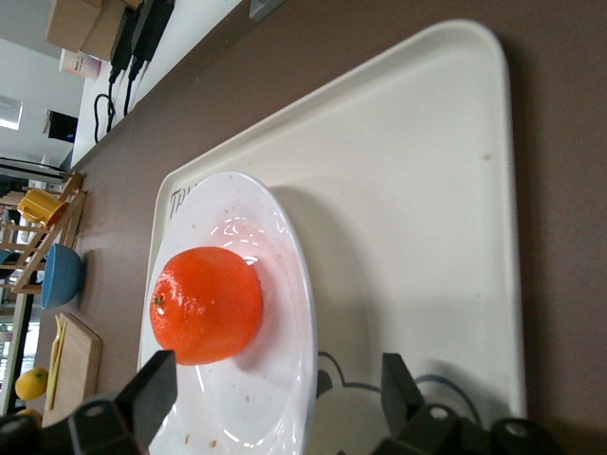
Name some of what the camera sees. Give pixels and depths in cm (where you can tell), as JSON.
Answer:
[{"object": "plate", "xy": [285, 275]}, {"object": "orange", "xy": [207, 306], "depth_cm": 21.0}]

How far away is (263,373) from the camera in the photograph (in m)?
0.239

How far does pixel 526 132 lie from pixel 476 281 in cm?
6.2

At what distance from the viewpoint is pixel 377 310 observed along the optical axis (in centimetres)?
17.9

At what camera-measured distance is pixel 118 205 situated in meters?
0.610

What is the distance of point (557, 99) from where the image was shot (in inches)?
5.37

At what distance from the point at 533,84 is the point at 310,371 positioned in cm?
15.1

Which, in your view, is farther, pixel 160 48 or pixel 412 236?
pixel 160 48

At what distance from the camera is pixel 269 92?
29.2 centimetres

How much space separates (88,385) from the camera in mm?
550

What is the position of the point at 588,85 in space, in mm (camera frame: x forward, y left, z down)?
(130, -101, -51)

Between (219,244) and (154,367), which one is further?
(219,244)

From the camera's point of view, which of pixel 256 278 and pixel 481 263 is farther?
pixel 256 278

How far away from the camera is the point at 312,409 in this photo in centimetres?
16.4

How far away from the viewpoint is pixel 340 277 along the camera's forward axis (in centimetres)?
20.2

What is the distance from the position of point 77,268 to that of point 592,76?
0.842 metres

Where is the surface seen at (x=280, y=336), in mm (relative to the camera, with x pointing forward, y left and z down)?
(231, 16, 68)

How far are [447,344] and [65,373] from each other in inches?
29.39
